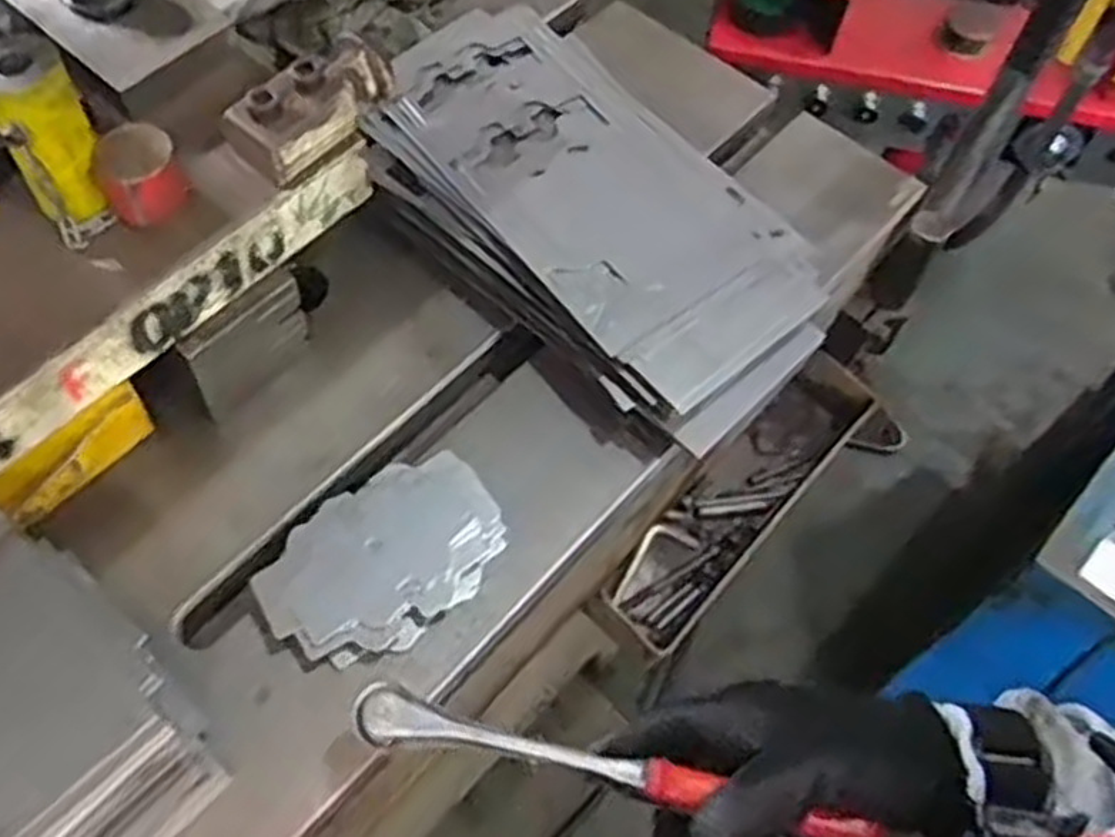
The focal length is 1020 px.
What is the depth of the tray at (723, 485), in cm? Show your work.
Edge pixels: (846, 370), (627, 630)
True size ≈ 28.4 cm
Apparent size = √((846 − 627)² + (630 − 370)²) = 340 px
Distance = focal length × true size / apparent size = 1020 × 28.4 / 340 = 85.2 cm
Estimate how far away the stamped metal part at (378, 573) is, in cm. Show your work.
Edge pixels: (274, 638), (477, 475)
True size ≈ 13.9 cm
Apparent size = √((477 − 274)² + (638 − 475)²) = 260 px
Distance = focal length × true size / apparent size = 1020 × 13.9 / 260 = 54.5 cm
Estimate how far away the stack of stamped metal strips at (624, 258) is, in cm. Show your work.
Edge pixels: (397, 57), (781, 385)
True size ≈ 32.8 cm
Apparent size = √((781 − 397)² + (385 − 57)²) = 505 px
Distance = focal length × true size / apparent size = 1020 × 32.8 / 505 = 66.2 cm
